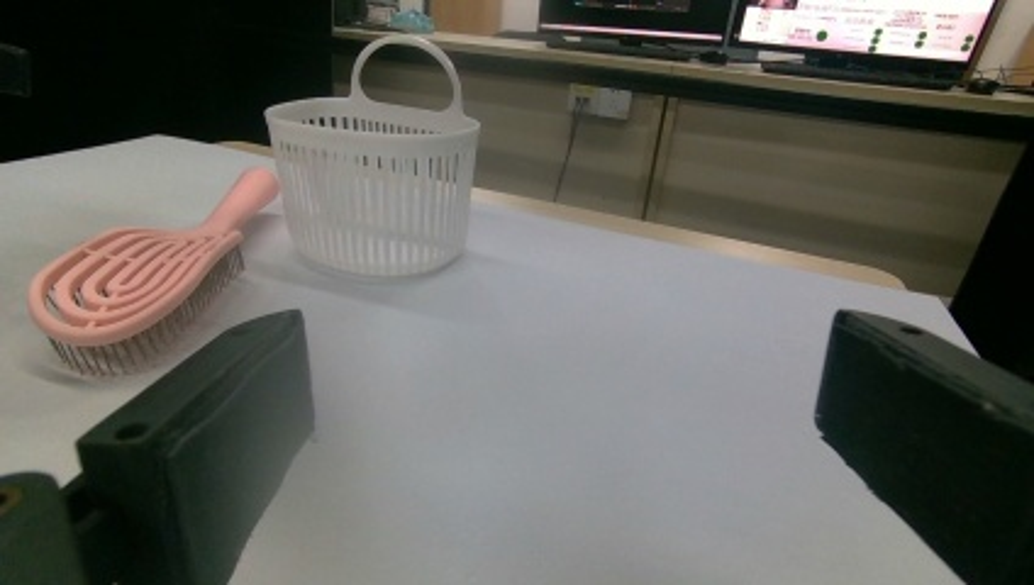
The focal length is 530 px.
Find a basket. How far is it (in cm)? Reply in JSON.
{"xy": [374, 157], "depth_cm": 29.8}
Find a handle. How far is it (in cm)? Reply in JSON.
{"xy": [396, 40], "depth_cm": 35.4}
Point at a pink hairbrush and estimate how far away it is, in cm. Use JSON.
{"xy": [120, 293], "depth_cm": 24.8}
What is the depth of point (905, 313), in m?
0.349
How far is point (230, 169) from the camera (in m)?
0.526
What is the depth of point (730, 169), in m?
1.426
